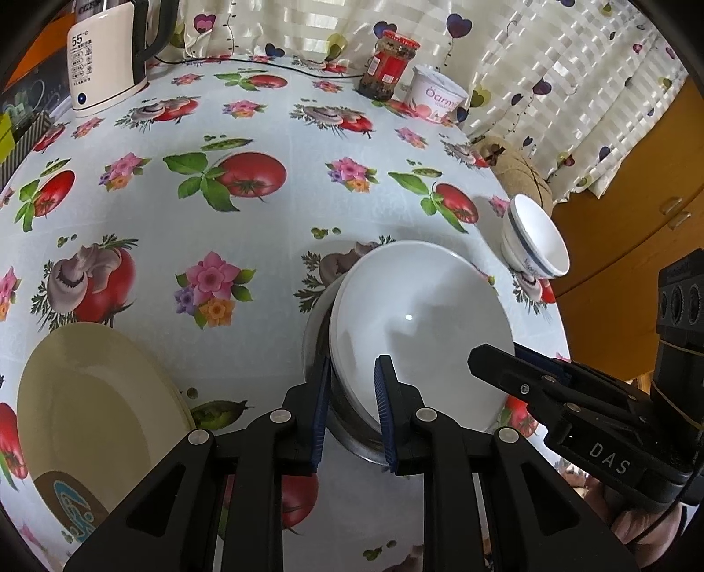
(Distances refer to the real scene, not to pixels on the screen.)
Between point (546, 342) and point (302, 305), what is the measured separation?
29.2cm

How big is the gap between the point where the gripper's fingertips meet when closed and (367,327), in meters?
0.031

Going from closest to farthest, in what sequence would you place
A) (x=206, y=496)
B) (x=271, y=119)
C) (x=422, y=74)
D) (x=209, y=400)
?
(x=206, y=496) < (x=209, y=400) < (x=271, y=119) < (x=422, y=74)

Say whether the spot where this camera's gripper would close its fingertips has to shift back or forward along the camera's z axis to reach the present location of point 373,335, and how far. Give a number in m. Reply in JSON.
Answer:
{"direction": "forward", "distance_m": 0.027}

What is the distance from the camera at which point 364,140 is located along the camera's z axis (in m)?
0.306

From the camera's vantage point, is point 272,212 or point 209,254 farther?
point 272,212

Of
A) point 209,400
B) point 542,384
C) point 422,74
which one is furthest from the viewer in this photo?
point 422,74

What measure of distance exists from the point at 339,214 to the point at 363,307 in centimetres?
11.8

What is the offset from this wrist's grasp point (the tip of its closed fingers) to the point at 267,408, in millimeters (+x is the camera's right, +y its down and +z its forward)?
(-51, 35, 22)

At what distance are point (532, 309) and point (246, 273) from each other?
317mm

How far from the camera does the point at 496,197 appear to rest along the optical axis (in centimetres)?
36.2

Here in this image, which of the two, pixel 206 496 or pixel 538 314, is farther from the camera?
pixel 538 314

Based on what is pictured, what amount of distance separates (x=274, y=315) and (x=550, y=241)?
350mm

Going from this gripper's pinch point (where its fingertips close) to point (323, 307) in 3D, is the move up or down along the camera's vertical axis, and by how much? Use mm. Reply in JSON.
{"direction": "up", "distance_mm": 28}

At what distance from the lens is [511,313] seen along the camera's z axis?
26.1 cm

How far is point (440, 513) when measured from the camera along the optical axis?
0.135ft

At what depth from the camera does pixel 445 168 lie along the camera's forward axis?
0.344 meters

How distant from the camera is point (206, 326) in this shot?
0.159 metres

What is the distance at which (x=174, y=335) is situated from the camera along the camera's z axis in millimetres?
149

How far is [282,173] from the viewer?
23.5cm

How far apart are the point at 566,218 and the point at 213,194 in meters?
1.087

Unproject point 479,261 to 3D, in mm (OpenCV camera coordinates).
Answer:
(145, -38, 276)

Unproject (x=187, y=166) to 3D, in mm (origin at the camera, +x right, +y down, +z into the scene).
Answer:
(-156, -124, 204)

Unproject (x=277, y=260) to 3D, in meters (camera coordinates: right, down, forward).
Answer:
(-0.054, -0.026, 0.196)

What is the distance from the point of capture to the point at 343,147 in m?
0.283

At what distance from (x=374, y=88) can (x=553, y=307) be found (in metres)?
0.445

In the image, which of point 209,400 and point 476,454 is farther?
point 209,400
